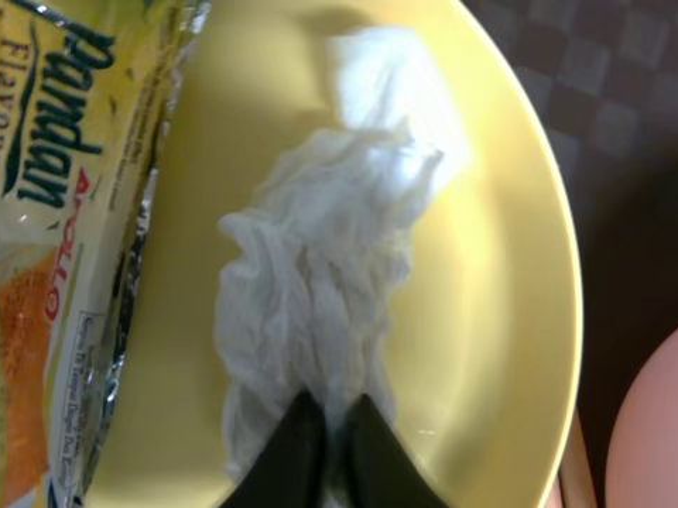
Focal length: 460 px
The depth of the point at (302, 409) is 3.3 inches.
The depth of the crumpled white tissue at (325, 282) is 3.7 inches.
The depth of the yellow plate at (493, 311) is 4.1 inches.
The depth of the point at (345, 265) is 3.8 inches.
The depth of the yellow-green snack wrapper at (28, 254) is 3.8 inches.
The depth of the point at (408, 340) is 4.2 inches.
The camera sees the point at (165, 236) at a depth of 4.1 inches.
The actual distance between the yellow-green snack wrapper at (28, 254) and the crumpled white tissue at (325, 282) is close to 2.5 inches.
